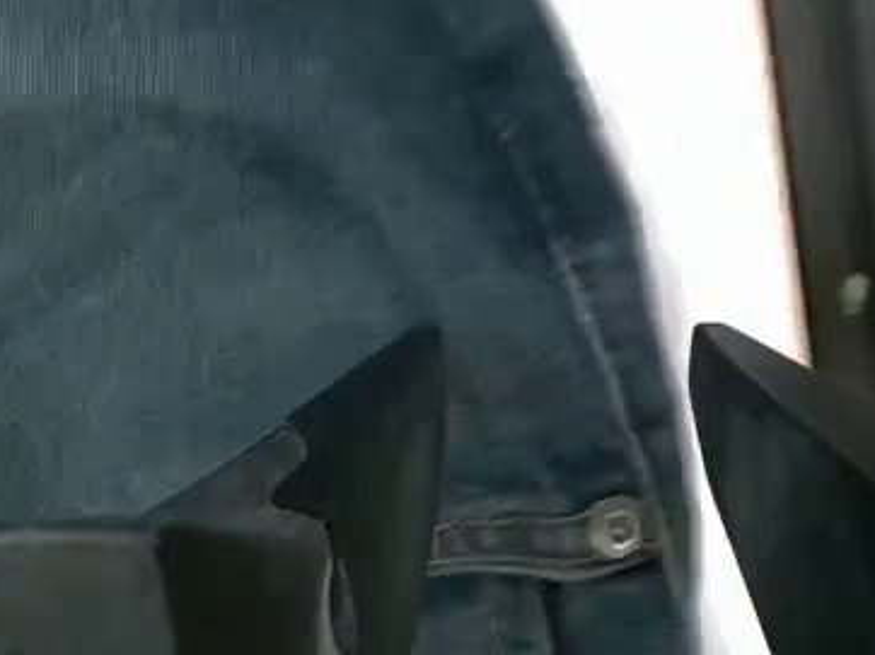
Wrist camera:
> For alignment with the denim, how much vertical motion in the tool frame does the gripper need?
2.2 centimetres up
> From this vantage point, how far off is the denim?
Roughly 14.4 centimetres
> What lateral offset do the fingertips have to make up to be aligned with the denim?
7.3 centimetres to the left
